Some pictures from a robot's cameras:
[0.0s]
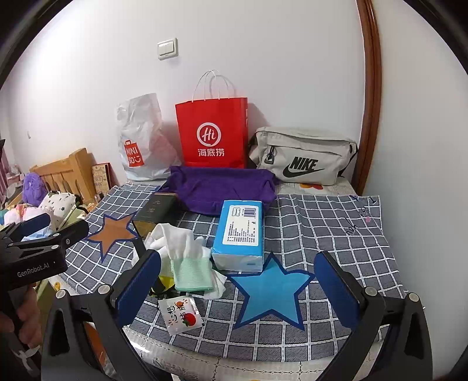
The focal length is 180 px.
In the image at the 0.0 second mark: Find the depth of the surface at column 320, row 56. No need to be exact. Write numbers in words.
Four hundred fifty-three millimetres.

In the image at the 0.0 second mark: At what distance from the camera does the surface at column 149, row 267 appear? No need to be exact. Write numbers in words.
Eighty-nine millimetres.

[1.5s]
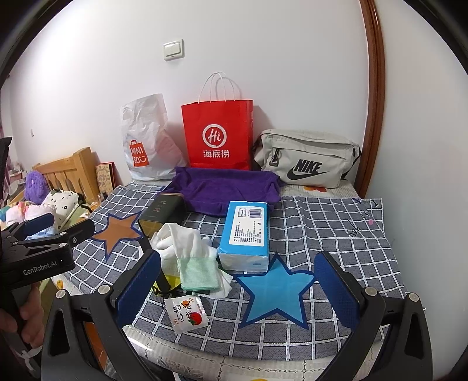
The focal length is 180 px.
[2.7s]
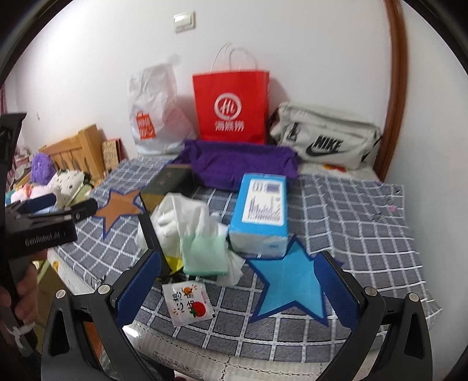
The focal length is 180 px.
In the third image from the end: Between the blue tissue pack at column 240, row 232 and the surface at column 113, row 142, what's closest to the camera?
The blue tissue pack at column 240, row 232.

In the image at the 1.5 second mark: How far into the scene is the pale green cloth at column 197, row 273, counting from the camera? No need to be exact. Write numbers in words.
Two hundred seventy-eight millimetres.

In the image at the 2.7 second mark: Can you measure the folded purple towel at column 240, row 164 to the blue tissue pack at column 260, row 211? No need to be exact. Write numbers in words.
Two hundred sixty millimetres.

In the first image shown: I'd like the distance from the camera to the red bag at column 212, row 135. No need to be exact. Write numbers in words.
Five hundred sixty-eight millimetres.

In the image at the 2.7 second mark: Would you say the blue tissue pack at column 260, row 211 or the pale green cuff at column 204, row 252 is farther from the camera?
The blue tissue pack.

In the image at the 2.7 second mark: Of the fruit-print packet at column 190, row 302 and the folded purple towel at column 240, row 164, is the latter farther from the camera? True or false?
True.

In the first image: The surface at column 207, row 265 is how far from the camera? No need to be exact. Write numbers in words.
Two hundred ninety-seven millimetres.

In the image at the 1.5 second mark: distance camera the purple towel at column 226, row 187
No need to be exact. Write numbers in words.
Five hundred eighty-three millimetres.

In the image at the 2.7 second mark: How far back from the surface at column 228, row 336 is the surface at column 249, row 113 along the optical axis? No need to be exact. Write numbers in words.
Three hundred twenty-two millimetres.

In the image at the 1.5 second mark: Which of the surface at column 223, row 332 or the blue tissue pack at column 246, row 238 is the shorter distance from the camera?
The surface at column 223, row 332.

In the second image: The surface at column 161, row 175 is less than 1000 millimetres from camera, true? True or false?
True.

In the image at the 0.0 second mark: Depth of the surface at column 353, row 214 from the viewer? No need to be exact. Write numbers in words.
Four hundred forty-one millimetres.

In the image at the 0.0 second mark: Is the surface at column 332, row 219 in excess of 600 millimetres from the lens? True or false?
False.

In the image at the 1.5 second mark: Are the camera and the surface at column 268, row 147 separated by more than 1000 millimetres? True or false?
False.

